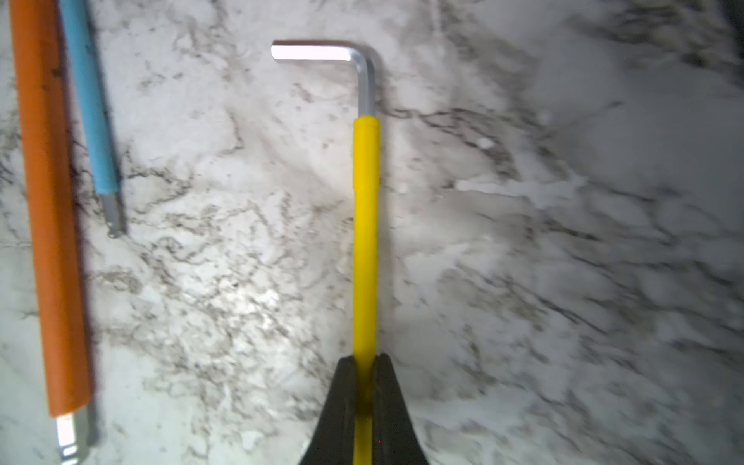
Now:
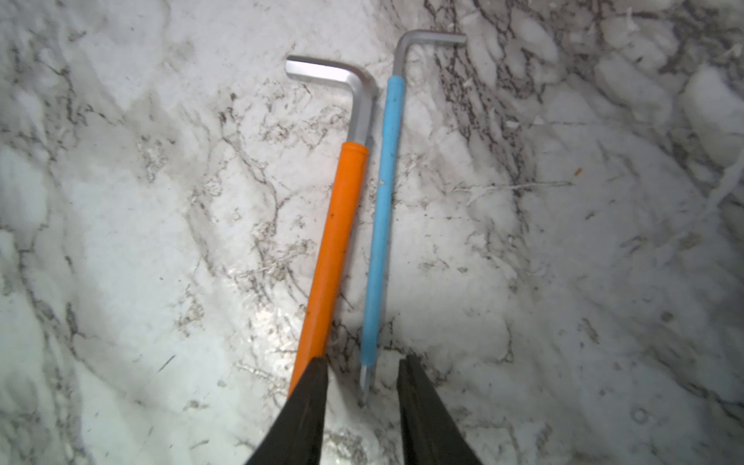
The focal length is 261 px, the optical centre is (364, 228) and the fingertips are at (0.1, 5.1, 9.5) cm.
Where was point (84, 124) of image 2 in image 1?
out of view
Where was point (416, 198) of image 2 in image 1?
[117, 20]
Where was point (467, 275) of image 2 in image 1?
[183, 80]
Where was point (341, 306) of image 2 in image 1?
[78, 153]
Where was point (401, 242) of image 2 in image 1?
[115, 69]
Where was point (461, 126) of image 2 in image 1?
out of view
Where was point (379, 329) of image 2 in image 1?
[116, 162]
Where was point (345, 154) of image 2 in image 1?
out of view
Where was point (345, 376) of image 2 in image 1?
[100, 217]
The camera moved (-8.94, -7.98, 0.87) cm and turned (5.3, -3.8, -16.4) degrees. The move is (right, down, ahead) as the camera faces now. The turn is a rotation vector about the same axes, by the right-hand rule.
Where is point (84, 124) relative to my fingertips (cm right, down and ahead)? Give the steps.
Match in image 1: out of view, so can't triangulate
Depth ≈ 12.9 cm
Right of the camera ≈ -13.9 cm
Down from the camera ≈ -4.8 cm
Offset = (right, down, depth) − fingertips = (-13.9, -4.8, 12.9) − (0.1, 5.1, 9.5) = (-14.0, -9.9, 3.4) cm
Between the fingers? no
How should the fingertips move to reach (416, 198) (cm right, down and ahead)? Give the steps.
Match in image 1: (117, 20)
Lens distortion: small
With the camera's turn undone = (117, 20) rotated by (-5.3, 3.8, 16.4) degrees = (220, 15)
Disparity in x = 220 − 416 = -196 px
Pixels from centre = 220 − 364 = -144 px
Depth = (focal length × move right − pixels from centre × move ahead) ÷ disparity = (261 × (-8.94) − (-144) × 0.87) ÷ (-196) = (-2333.34 − (-125.28)) ÷ (-196) = -2208.06 ÷ (-196) = 11.3 cm
Right of the camera = (x − centre x) × depth ÷ focal length = (416 − 364) × 11.3 ÷ 261 = 2.3 cm
Down from the camera = (y − centre y) × depth ÷ focal length = (198 − 228) × 11.3 ÷ 261 = -1.3 cm
Offset = (right, down, depth) − fingertips = (2.3, -1.3, 11.3) − (0.1, 5.1, 9.5) = (2.2, -6.4, 1.8) cm
Between the fingers? no
